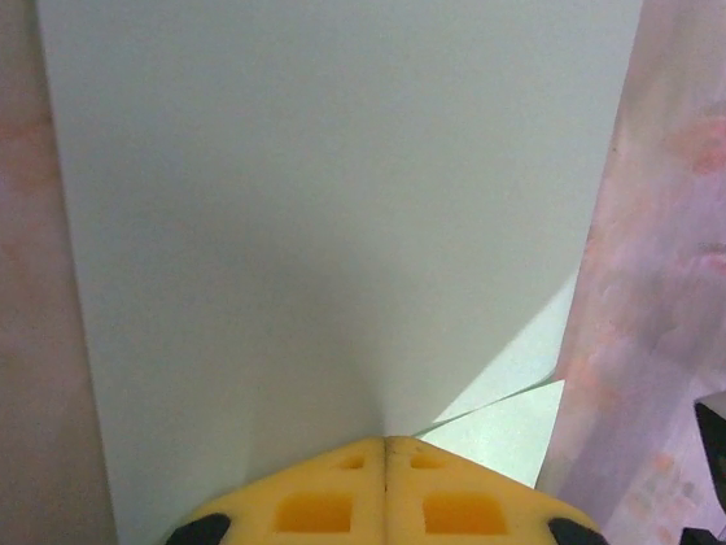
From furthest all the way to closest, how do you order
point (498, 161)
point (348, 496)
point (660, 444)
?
point (660, 444) > point (498, 161) > point (348, 496)

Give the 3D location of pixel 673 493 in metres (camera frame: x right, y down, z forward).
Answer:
(0.172, 0.123, 0.274)

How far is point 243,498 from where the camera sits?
69 millimetres

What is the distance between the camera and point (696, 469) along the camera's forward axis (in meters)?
0.303

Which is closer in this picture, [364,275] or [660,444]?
[364,275]

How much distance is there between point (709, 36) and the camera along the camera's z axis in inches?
6.17

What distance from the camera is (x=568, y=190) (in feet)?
0.387

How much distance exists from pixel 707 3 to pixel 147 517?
0.192m

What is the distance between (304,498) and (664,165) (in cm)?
14.8

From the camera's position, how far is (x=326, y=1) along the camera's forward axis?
66 mm

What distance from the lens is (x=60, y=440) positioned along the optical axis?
0.057 meters

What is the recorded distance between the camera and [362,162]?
0.076 metres

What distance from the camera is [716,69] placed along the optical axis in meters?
0.167

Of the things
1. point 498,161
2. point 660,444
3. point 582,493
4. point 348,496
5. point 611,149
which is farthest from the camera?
point 660,444

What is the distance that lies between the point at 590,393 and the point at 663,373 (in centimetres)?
7.1

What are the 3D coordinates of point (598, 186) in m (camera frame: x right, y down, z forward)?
(0.060, -0.022, 0.128)

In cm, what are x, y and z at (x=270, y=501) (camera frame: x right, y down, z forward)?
(-1.2, 3.1, 6.9)

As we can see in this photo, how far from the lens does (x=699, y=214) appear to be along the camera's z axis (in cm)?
19.0

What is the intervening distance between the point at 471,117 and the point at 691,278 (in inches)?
6.47

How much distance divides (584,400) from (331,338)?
0.361 ft

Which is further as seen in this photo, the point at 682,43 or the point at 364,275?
the point at 682,43

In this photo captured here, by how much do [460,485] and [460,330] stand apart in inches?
1.42

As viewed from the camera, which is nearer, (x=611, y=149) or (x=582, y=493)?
(x=611, y=149)
